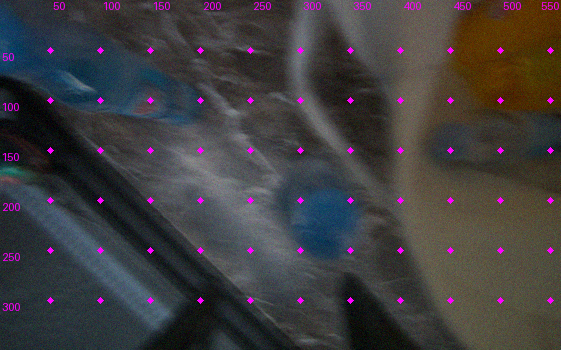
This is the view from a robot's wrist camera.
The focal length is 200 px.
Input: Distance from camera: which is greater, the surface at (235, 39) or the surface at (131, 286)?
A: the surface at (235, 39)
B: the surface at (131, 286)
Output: B
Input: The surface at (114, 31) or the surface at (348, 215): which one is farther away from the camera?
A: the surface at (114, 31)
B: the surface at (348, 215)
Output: A
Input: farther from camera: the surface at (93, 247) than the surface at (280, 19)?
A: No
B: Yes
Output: B
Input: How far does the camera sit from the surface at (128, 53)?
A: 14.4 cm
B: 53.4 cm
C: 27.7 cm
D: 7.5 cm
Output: A
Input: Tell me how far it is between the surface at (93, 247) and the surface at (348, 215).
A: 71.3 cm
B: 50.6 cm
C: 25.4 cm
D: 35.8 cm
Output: D
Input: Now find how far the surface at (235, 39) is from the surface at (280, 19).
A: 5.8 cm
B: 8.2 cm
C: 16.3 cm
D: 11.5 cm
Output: A
